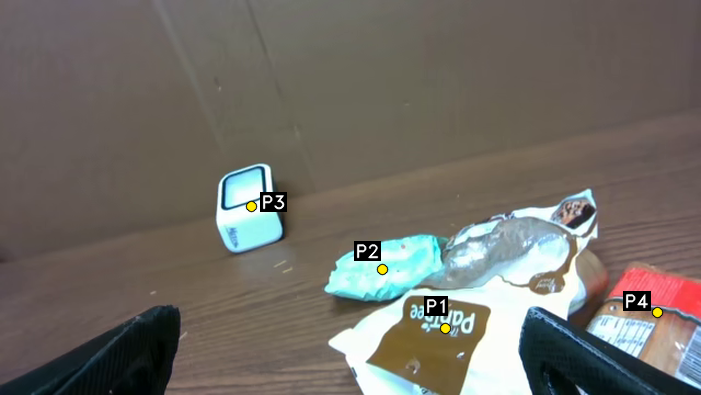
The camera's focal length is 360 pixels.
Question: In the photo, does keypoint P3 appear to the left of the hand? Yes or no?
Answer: yes

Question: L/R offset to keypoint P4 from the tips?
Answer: right 20.5 cm

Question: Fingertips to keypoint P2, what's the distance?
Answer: 27.8 cm

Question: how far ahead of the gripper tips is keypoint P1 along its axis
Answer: 10.8 cm

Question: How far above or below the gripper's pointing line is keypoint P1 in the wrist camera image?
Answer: down 10.8 cm

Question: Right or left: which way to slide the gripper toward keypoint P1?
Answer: right

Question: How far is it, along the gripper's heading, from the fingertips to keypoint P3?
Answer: 39.5 cm

